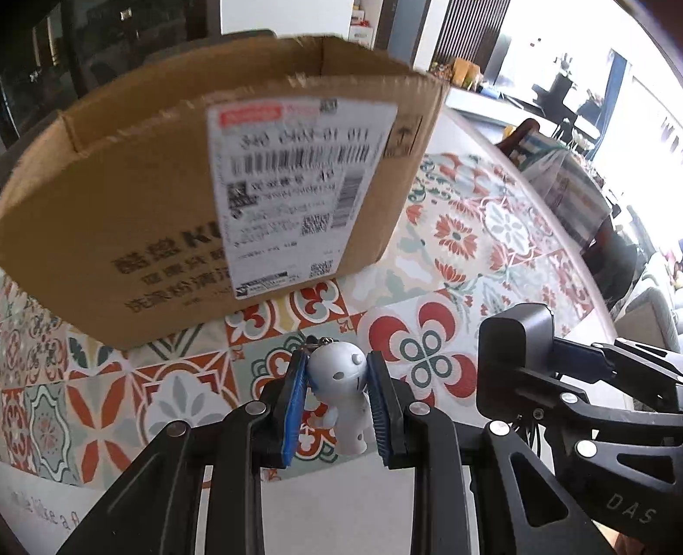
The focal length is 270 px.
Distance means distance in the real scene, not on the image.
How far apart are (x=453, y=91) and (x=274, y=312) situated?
2.40 metres

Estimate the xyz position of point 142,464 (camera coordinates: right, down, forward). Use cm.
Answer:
(-5.4, 5.0, 4.4)

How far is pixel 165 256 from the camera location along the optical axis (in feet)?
0.35

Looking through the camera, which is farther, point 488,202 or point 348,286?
point 488,202

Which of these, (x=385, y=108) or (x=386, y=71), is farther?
(x=386, y=71)

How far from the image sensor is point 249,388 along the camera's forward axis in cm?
16.4

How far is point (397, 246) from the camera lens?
24.1 cm

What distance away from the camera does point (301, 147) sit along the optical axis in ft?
0.31

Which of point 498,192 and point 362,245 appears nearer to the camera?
point 362,245

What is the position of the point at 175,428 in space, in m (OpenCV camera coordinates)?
(-0.051, 0.045, 0.061)

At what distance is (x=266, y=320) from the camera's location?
0.19 metres

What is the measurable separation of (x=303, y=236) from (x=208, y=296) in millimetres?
70

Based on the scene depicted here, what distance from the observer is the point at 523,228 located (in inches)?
11.42

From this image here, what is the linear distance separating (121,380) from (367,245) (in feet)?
0.72

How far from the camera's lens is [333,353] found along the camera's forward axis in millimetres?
106

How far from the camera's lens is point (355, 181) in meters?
0.12

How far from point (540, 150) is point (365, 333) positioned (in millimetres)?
509

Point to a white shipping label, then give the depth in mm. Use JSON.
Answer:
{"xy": [285, 206], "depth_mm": 119}
